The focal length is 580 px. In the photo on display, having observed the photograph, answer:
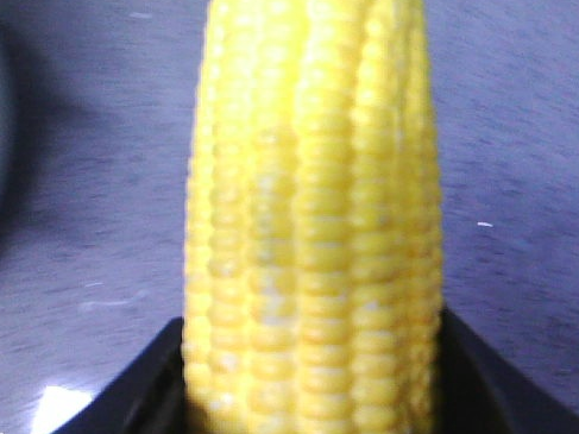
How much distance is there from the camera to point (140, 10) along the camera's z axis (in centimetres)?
33.1

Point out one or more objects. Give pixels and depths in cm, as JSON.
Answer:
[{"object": "corn", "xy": [315, 225], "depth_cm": 8.3}]

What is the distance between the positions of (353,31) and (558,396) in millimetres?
237

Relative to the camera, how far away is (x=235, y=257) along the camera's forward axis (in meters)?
0.085

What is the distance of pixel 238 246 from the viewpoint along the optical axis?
0.277 ft

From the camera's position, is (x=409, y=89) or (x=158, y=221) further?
(x=158, y=221)

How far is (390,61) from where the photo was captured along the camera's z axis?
88 millimetres

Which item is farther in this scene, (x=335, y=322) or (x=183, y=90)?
(x=183, y=90)

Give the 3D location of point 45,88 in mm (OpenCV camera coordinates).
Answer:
(-135, -71, 326)

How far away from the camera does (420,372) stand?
0.088 meters

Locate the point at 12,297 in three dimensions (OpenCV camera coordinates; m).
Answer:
(-0.140, 0.041, 0.303)

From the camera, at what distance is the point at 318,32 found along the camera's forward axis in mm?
85

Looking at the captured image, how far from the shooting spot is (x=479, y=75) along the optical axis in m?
0.300

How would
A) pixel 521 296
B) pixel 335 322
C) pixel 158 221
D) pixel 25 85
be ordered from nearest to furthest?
1. pixel 335 322
2. pixel 521 296
3. pixel 158 221
4. pixel 25 85

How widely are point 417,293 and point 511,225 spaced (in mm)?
211

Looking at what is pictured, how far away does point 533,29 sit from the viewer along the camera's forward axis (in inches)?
11.91

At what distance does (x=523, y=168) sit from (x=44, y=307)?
249 mm
